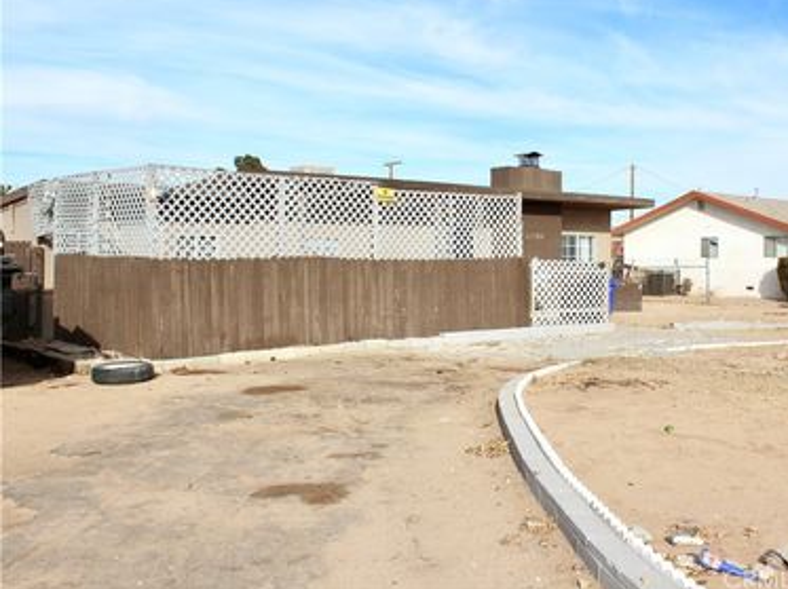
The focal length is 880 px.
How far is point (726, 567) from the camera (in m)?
4.406
